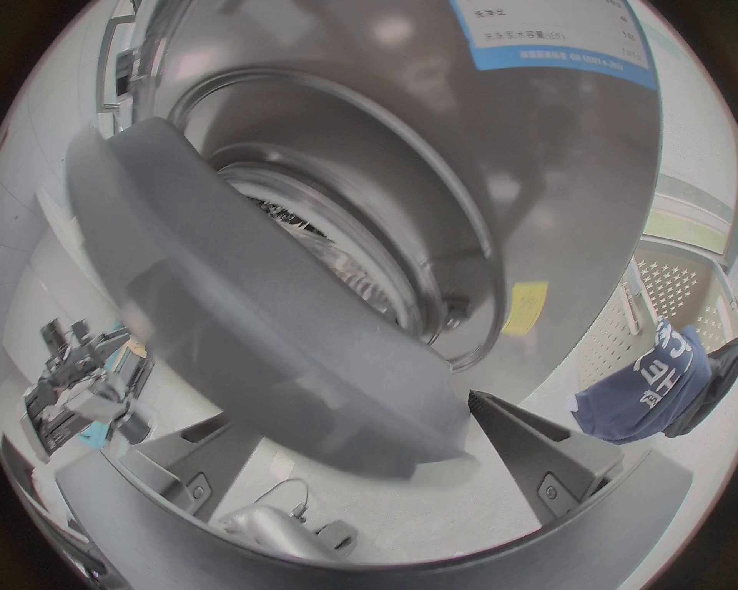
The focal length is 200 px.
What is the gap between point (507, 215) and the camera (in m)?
0.072

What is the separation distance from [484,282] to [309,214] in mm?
120

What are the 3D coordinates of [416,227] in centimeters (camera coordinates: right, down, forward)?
(2.6, -3.8, 10.7)

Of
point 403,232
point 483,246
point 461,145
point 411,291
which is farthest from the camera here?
point 411,291

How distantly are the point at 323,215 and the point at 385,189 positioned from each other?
0.161ft

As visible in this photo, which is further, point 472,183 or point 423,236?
point 423,236

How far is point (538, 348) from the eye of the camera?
13.0 cm

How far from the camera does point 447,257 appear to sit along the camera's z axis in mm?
113

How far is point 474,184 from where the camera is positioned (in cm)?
6.9

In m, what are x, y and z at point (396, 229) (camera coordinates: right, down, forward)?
(0.016, -0.039, 0.116)

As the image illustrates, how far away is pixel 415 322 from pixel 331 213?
119 millimetres

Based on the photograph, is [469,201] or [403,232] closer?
[469,201]

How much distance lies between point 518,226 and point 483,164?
0.032m

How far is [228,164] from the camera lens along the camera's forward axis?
125mm

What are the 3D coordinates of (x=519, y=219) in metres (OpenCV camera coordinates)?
(0.064, -0.032, 0.070)

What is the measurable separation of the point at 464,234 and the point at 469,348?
13.2cm

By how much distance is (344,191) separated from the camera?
11.0 centimetres

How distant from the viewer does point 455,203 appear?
0.081 meters

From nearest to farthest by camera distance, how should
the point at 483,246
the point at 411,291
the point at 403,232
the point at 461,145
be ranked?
1. the point at 461,145
2. the point at 483,246
3. the point at 403,232
4. the point at 411,291

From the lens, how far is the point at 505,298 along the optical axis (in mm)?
110

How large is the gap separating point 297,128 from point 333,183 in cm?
3.7

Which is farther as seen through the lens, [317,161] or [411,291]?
[411,291]

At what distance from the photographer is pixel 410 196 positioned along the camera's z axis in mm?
92
